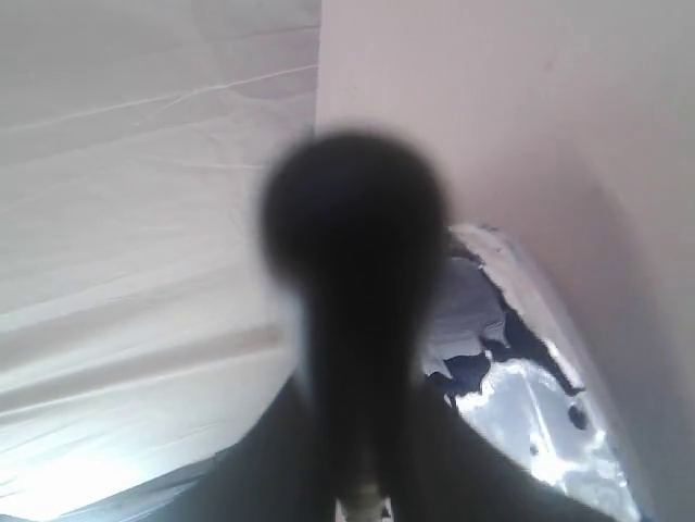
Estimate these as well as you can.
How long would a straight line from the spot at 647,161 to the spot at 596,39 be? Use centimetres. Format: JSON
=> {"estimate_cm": 4.0}
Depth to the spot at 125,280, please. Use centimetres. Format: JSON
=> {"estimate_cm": 78.6}
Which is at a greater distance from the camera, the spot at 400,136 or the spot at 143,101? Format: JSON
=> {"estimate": "spot at 143,101"}
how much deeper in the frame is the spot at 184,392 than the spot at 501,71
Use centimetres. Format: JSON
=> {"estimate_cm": 107.4}
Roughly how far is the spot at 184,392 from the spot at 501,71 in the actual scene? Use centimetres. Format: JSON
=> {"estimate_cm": 124.2}
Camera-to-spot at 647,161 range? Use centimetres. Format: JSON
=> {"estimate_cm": 15.6}
